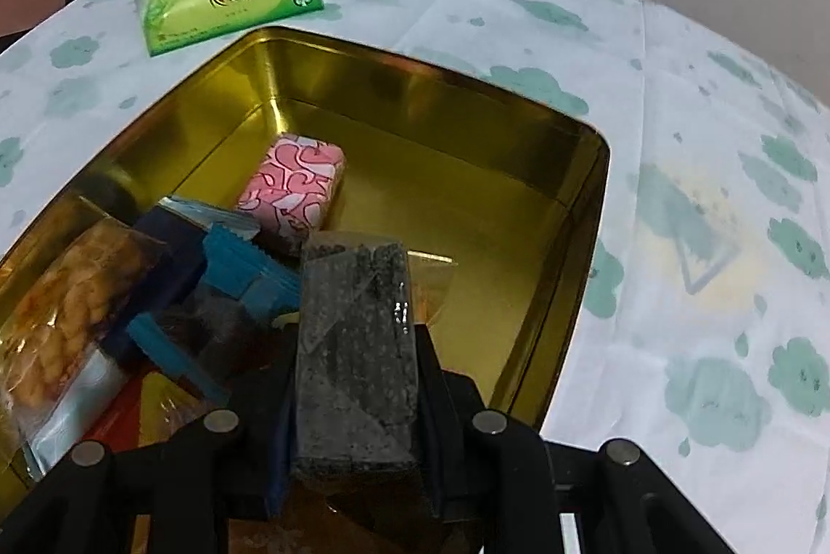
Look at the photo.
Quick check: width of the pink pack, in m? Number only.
0.033

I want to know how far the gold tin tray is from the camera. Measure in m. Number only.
0.207

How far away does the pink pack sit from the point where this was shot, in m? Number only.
0.174

